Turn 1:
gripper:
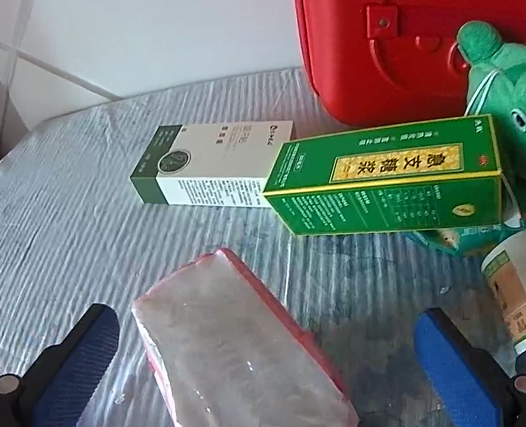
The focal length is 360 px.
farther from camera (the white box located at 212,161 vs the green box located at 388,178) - The white box
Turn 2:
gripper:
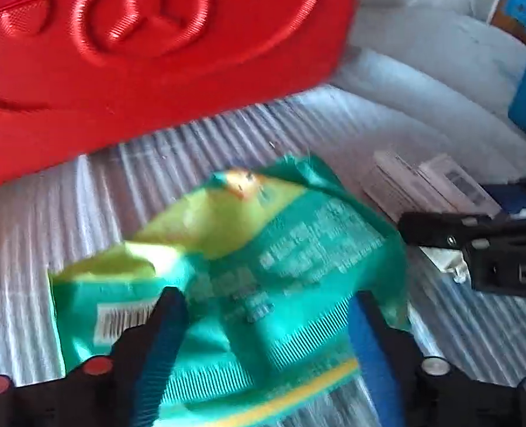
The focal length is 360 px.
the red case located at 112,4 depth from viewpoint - 12.6 cm
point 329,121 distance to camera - 27.7 cm
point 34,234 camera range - 19.0 cm
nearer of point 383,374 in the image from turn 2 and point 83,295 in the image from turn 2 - Point 383,374 in the image from turn 2
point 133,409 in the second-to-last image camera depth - 20.4 cm
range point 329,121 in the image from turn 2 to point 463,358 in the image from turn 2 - 19.9 cm
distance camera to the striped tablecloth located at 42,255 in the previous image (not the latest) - 30.6 cm
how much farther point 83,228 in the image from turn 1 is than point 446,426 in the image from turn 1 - 15.4 cm
